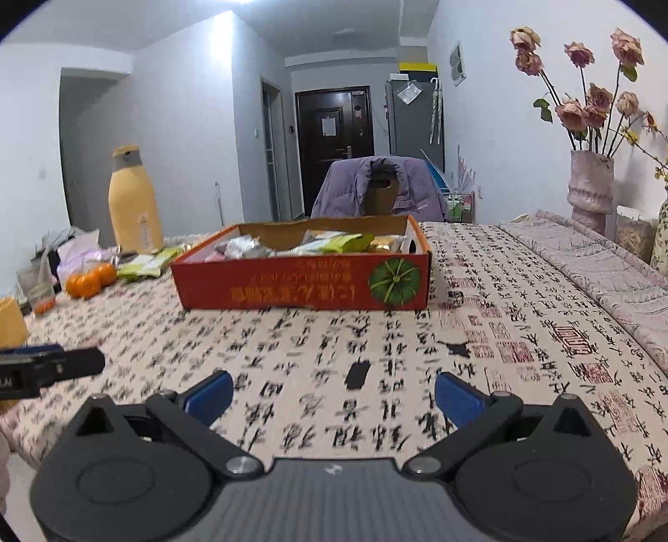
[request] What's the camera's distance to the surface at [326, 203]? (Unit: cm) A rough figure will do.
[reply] Around 133 cm.
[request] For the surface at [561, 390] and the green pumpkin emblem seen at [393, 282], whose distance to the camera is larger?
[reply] The green pumpkin emblem seen at [393, 282].
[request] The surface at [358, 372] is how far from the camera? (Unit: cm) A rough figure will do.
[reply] Around 26 cm.
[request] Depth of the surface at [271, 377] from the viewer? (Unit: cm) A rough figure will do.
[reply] Around 26 cm.
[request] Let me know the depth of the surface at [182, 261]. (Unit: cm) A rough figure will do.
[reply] Around 39 cm.
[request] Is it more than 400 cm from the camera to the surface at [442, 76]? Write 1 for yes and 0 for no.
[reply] 0
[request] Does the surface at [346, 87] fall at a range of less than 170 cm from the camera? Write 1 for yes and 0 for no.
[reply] 0
